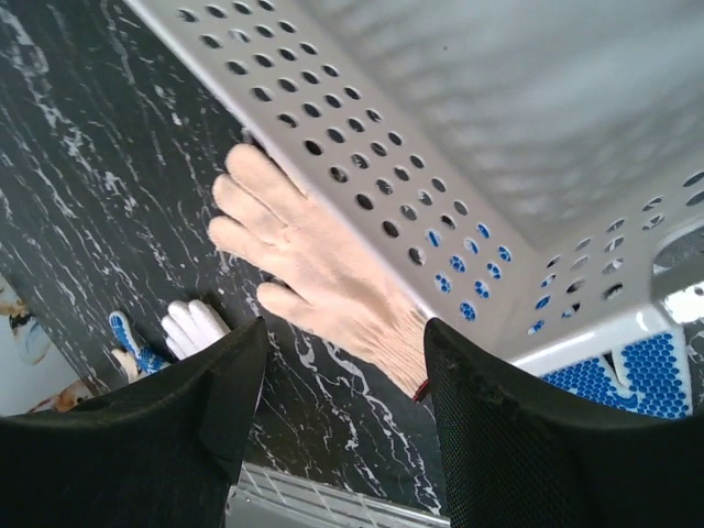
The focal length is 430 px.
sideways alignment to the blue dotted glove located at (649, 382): Right by 6 in
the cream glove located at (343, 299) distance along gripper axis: 4 in
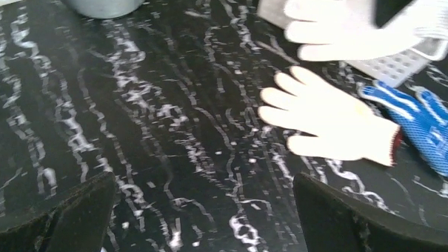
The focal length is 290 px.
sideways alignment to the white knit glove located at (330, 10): Right by 6 in
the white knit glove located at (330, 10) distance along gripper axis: 10 in
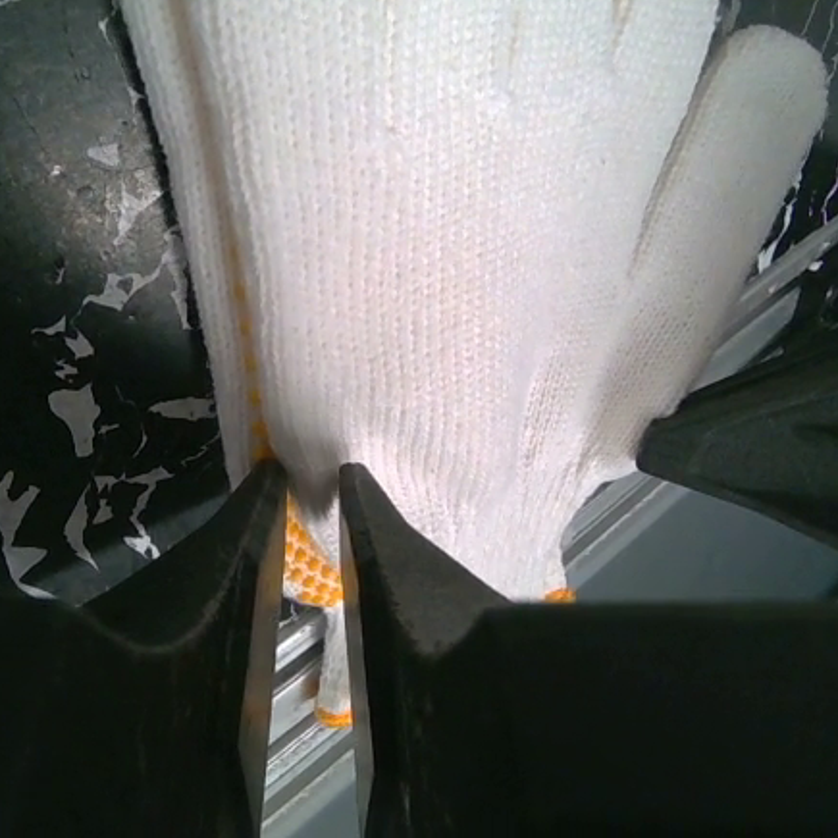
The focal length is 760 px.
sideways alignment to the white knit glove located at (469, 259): Right by 1 in
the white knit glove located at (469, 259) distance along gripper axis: 1 in
